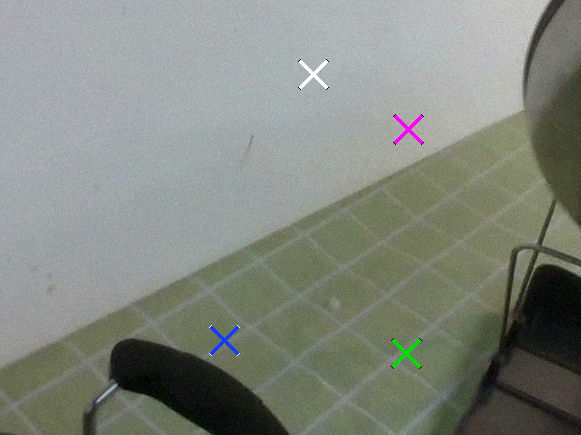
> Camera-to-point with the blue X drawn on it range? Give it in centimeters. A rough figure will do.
55 centimeters
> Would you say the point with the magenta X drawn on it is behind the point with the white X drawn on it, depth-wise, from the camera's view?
yes
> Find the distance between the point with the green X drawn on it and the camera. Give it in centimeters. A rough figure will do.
56 centimeters
